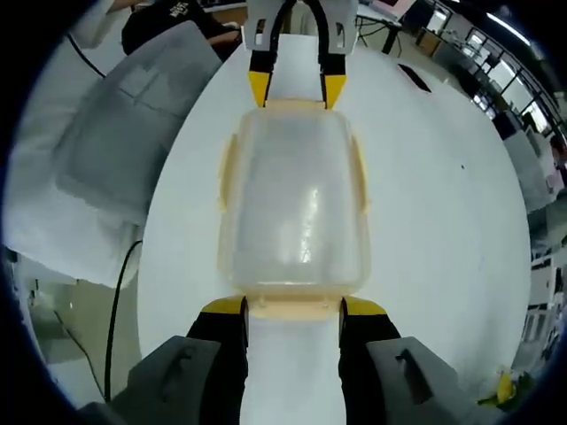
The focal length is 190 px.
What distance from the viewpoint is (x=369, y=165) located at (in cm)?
25.8

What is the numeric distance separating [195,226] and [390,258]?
0.846 feet

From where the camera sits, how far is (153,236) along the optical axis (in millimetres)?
211

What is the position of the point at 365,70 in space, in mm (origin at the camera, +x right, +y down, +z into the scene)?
(196, -382, 353)

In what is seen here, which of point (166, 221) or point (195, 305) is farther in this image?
point (166, 221)

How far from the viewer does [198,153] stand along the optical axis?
25.0 centimetres

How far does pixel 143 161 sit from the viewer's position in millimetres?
224

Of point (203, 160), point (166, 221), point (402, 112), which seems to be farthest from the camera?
point (402, 112)

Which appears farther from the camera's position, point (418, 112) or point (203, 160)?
point (418, 112)

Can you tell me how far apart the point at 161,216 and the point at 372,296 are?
30.2 centimetres

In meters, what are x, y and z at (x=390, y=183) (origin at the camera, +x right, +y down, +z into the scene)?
(0.150, -0.048, 0.251)

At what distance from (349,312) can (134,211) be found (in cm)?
28.6

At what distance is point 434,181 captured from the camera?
262mm

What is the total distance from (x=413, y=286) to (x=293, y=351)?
0.597ft

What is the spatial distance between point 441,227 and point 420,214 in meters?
0.05

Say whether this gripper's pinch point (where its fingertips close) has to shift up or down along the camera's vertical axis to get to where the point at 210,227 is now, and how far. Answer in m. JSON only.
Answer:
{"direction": "up", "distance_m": 0.040}

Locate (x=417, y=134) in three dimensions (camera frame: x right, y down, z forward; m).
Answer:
(0.259, -0.167, 0.292)

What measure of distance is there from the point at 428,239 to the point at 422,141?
0.663ft

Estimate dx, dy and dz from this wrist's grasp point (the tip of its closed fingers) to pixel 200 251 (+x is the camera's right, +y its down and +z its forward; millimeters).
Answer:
(-123, -12, 84)

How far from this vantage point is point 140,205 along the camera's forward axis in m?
0.21

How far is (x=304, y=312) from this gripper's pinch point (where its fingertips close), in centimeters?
1.9

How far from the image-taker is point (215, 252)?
21.2 centimetres

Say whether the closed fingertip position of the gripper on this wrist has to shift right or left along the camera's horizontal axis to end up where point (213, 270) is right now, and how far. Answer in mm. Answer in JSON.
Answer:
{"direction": "left", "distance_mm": 103}

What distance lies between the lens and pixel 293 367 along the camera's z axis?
0.18m

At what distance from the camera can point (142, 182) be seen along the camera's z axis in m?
0.22

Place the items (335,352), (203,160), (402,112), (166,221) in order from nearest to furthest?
(335,352), (166,221), (203,160), (402,112)
